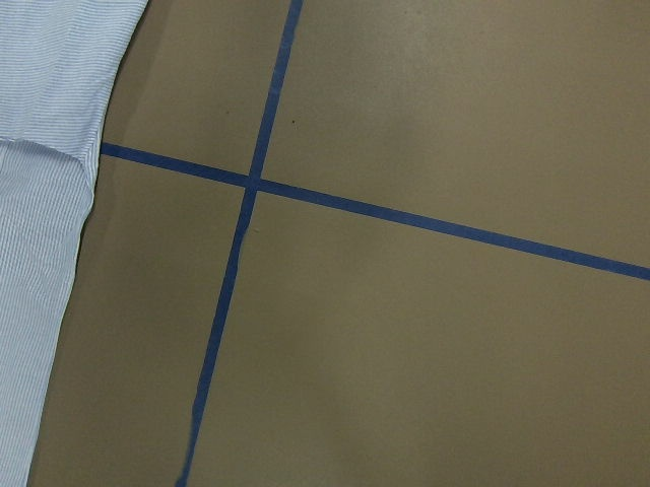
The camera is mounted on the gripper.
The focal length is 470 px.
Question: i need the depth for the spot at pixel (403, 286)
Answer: 15.3 inches

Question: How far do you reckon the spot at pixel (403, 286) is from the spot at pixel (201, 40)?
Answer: 10.4 inches

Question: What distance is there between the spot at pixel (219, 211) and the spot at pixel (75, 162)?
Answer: 4.9 inches

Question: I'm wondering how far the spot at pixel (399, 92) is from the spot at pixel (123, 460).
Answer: 14.9 inches

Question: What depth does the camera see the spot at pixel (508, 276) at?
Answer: 15.3 inches

